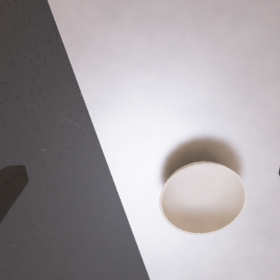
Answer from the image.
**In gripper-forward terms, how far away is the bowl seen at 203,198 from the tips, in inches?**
Approx. 6.2 inches.

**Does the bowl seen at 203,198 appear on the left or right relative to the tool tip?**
Right, as far as I can tell.

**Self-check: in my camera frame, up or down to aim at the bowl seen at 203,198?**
Down from the camera's view.

